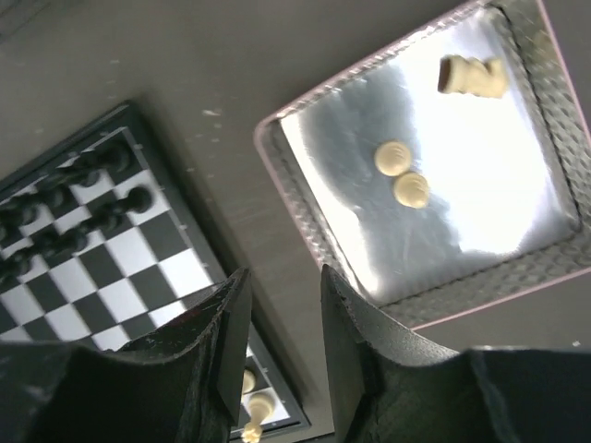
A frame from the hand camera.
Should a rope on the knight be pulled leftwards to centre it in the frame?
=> yes
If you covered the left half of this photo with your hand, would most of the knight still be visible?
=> yes
